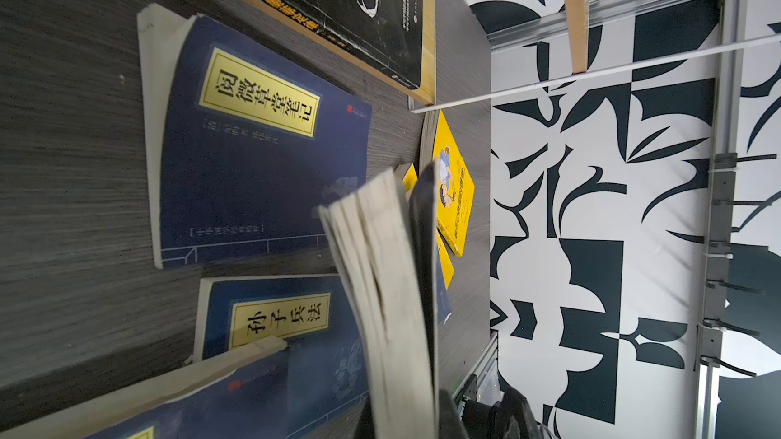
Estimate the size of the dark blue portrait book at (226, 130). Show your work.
True size ≈ 18.4 cm
Opposite edges: (145, 136), (370, 121)
Apparent size = sqrt((370 - 145)^2 + (136 - 121)^2) = 225 px
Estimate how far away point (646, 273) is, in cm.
67.9
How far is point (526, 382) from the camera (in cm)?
83.5
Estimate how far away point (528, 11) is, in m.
0.692
